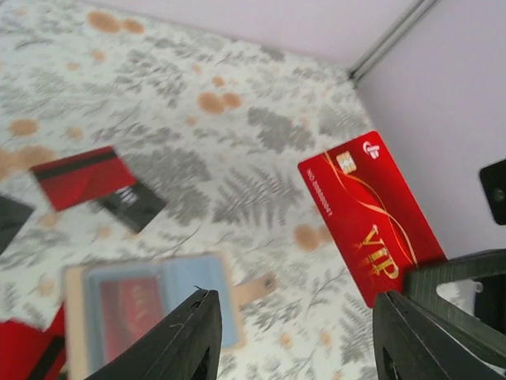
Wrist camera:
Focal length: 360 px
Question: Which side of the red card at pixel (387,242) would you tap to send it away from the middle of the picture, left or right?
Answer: left

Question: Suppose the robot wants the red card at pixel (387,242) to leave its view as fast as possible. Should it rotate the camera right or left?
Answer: left

